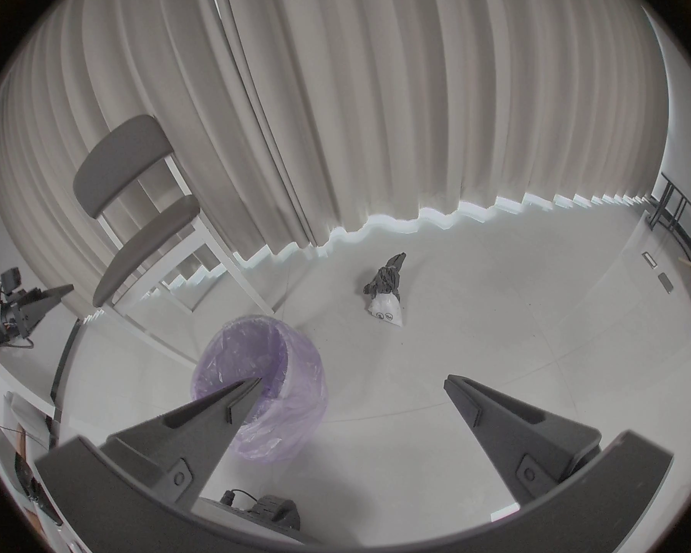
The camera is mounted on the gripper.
The estimated distance from the surface at (187,249) to the surface at (287,354) is 38.9 cm.
From the lens, the surface at (499,278) is about 55.8 cm away.
The surface at (287,354) appears at a camera distance of 32.2 cm.
As far as I can tell, the surface at (242,245) is 90.6 cm from the camera.
The surface at (418,393) lies at roughly 41.2 cm from the camera.
The surface at (418,393) and the surface at (348,174) sit about 72.5 cm from each other.
Out of the surface at (187,249) and the surface at (466,244), closest to the camera is the surface at (187,249).
